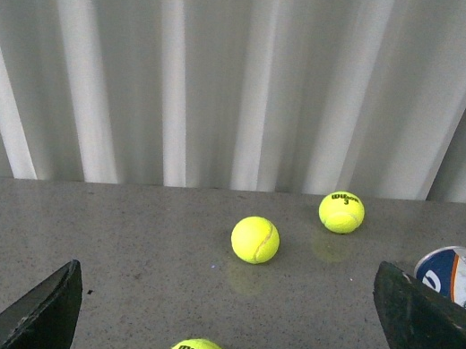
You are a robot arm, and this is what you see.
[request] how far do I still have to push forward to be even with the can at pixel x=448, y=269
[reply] 20.6 cm
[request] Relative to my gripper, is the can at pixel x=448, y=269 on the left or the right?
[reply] right
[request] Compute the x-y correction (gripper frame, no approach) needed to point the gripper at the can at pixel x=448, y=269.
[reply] right: 25.8 cm / down: 17.7 cm
